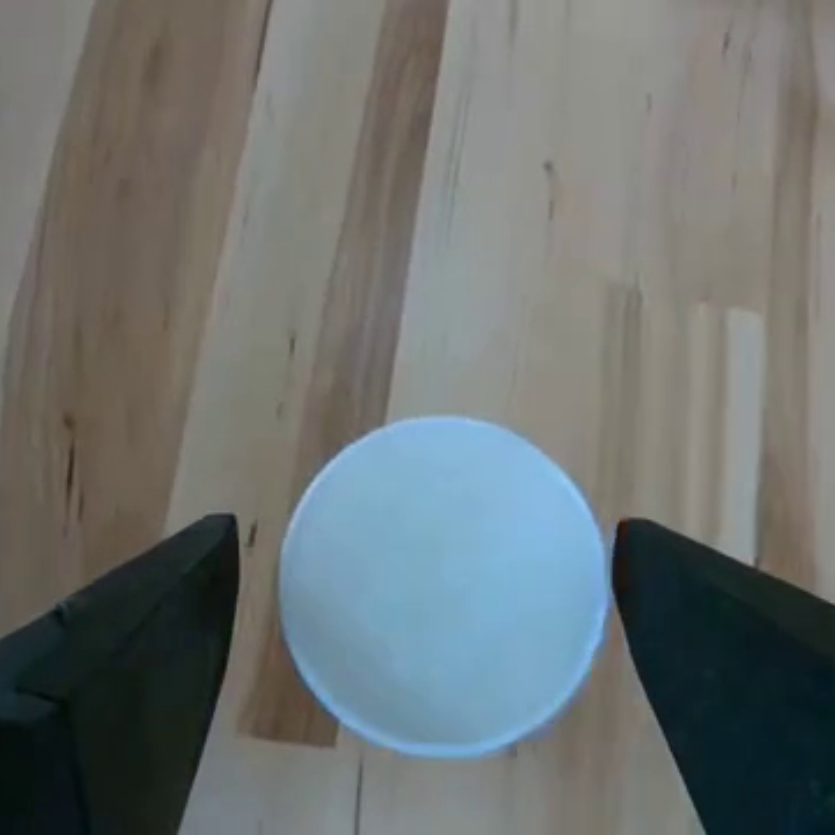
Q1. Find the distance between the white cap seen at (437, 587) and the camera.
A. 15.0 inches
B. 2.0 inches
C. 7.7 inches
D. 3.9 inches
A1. D. 3.9 inches

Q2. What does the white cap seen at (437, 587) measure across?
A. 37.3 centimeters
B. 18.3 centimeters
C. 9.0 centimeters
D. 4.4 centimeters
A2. D. 4.4 centimeters

